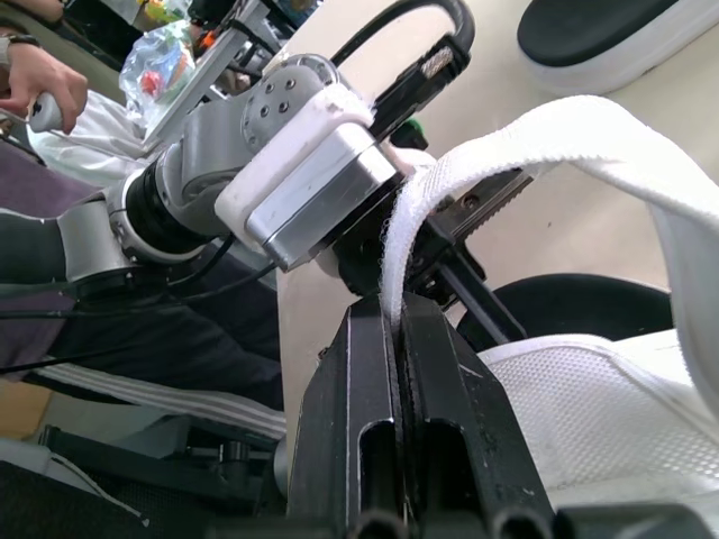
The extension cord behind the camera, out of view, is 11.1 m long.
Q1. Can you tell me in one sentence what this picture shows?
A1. A black gripper pinches a white fabric strap above a pale tabletop, with a grey robot arm and a person's hand visible on the left.

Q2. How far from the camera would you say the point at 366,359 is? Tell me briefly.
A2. Somewhere near 6.9cm.

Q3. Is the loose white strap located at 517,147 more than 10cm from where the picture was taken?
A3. Nope.

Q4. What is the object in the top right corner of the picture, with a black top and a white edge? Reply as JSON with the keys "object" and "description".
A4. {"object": "unclear, only partly in view", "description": "a rounded item with a dark top surface and a thick white side, resting on the pale table"}

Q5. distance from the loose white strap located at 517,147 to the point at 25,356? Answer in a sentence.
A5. I get 72.1cm.

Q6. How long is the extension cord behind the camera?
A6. The extension cord is 11.1 m long.

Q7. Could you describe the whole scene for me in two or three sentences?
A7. The view looks past a dark gripper at a pale table, where a white bag-like item with mesh fabric lies on the right. A grey jointed robot arm reaches in from the left, with black cables running around it. Behind the arm are dark clothing with white stripes, a hand holding a pale object, and a clear plastic bag.

